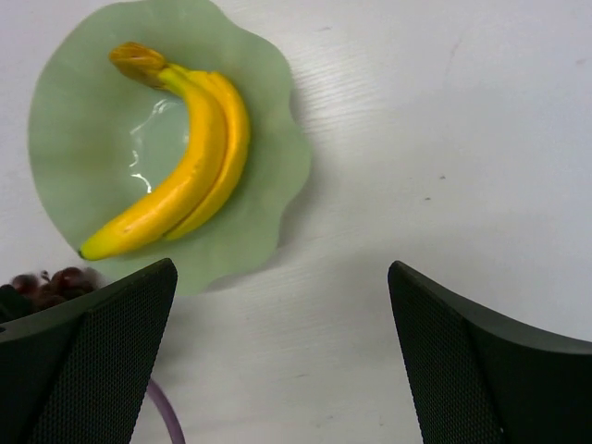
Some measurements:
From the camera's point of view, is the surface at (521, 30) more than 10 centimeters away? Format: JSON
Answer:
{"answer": true}
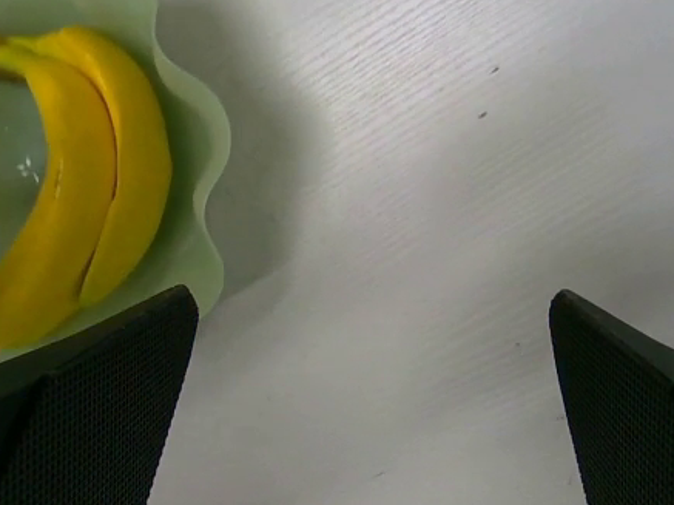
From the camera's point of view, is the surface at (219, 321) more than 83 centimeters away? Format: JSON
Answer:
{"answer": false}
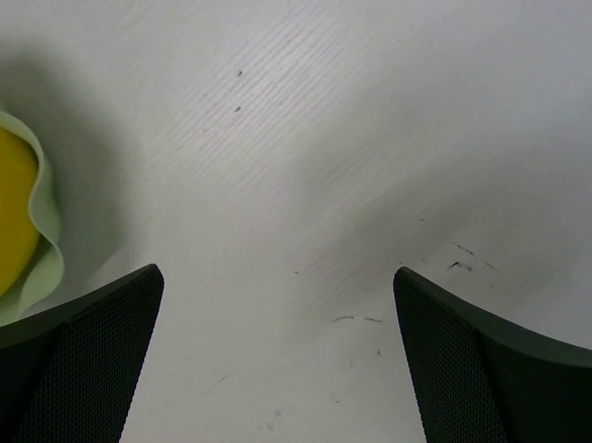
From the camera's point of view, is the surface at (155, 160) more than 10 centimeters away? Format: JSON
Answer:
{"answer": true}
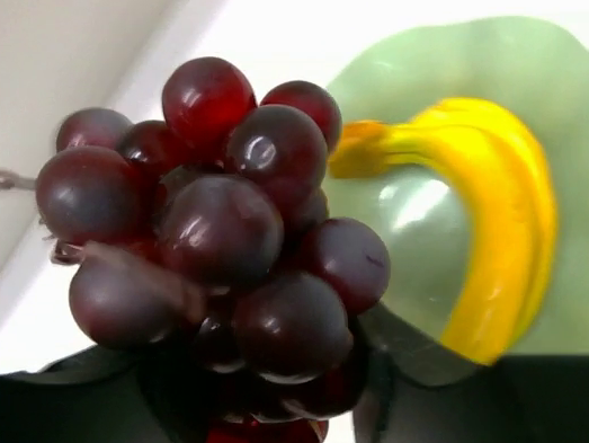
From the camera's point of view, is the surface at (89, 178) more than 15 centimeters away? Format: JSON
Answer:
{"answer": false}
